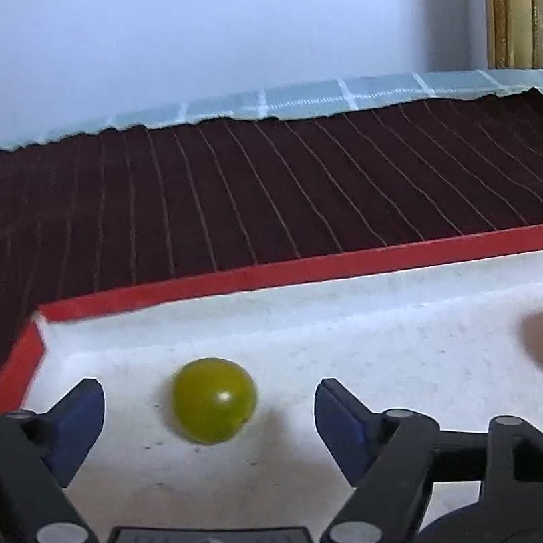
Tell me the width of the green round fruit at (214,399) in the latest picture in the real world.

3 cm

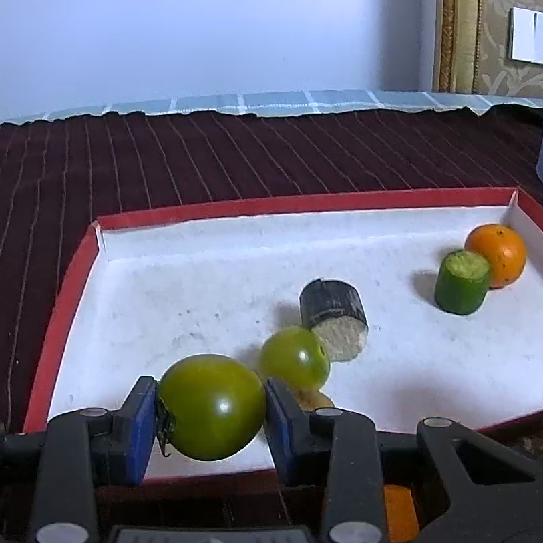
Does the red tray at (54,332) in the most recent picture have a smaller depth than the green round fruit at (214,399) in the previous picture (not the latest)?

Nope

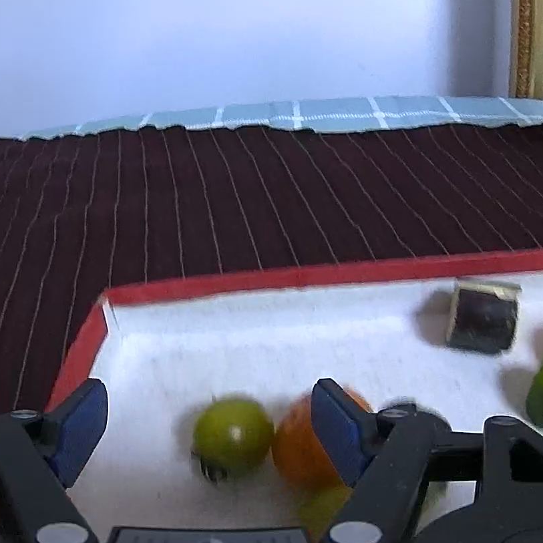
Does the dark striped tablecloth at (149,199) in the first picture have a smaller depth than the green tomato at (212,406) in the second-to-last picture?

Nope

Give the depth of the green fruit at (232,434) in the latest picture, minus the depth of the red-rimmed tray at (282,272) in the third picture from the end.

-4 cm

